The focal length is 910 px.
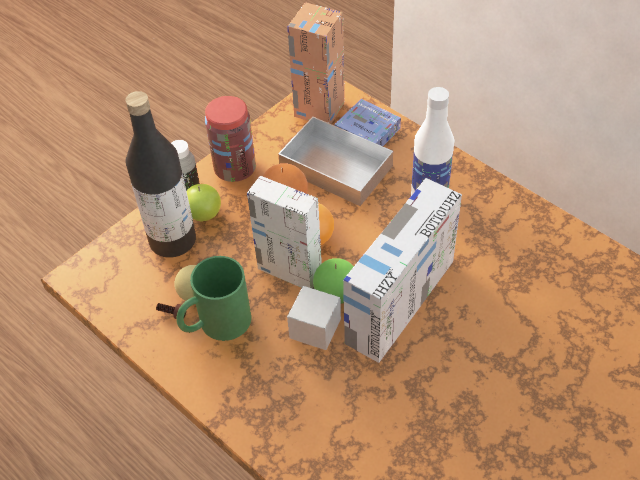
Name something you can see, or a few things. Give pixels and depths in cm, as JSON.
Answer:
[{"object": "box", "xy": [317, 62], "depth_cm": 150.5}, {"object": "tray", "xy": [337, 160], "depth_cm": 155.6}]

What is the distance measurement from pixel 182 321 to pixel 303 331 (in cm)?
17.2

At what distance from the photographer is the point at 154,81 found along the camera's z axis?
310.0cm

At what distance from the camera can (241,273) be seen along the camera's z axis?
1300 mm

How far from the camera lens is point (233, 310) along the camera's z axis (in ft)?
4.234

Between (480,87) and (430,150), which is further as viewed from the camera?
(480,87)

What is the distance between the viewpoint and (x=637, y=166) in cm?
160.5

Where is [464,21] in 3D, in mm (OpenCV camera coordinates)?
(267, -403, 1688)

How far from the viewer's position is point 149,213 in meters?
1.361

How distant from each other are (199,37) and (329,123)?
176.8 cm

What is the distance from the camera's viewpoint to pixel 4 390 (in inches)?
93.32

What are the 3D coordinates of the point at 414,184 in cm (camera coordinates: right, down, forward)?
(15.0, -8.8, 145.0)

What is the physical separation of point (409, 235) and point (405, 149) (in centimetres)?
35.6

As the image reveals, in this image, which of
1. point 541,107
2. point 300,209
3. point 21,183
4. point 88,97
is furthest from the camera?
point 88,97

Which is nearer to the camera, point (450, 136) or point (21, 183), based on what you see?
point (450, 136)

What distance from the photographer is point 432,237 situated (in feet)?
4.138

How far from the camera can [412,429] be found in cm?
124.2

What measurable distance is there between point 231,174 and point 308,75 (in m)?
0.212
